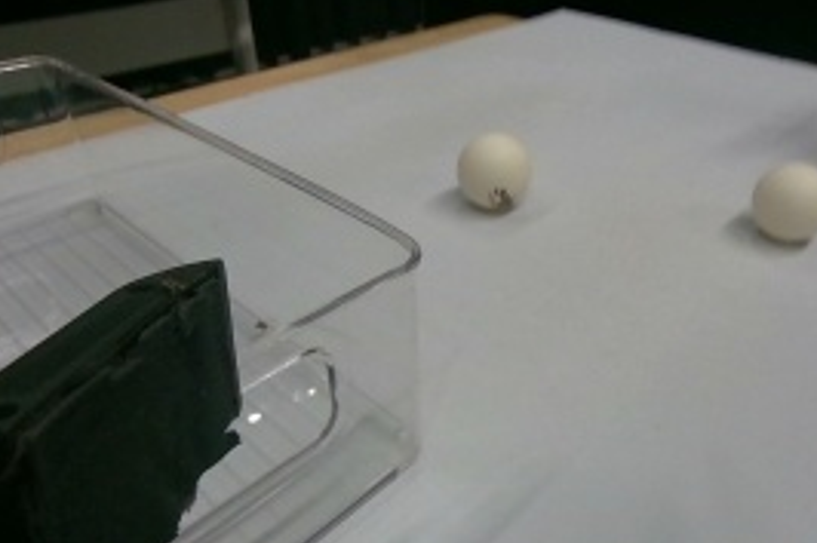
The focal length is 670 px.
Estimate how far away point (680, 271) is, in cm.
32.5
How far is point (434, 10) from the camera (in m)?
1.66
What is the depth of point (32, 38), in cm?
128.7
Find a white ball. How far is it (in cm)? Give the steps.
Location: (790, 191)
Edges: (793, 164), (793, 240)
Size in pixels = 240 - 164 = 76 px
Real size: about 3.8 cm
Depth = focal length * real size / size in pixels = 670 * 3.8 / 76 = 33.5 cm
